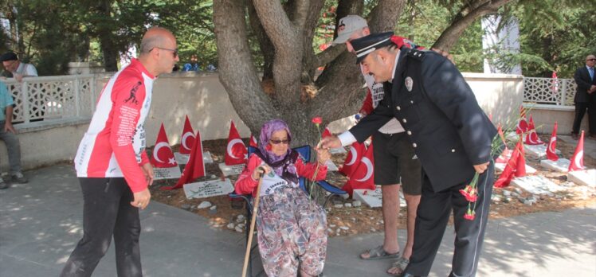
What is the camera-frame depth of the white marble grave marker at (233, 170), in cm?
730.5
